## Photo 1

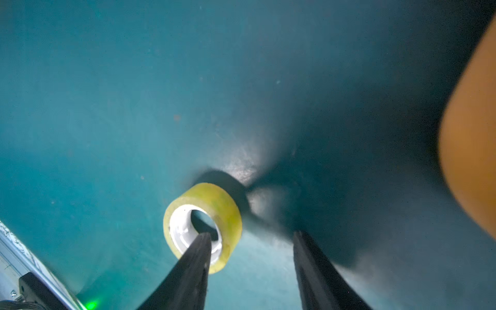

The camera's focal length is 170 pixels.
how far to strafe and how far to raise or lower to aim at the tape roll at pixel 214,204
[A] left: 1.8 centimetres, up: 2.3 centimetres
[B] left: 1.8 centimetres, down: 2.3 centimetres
A
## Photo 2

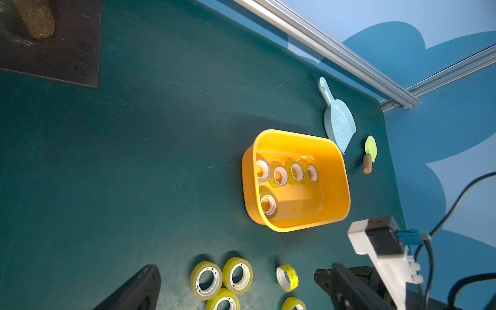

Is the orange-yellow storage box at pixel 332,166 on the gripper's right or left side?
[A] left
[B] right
B
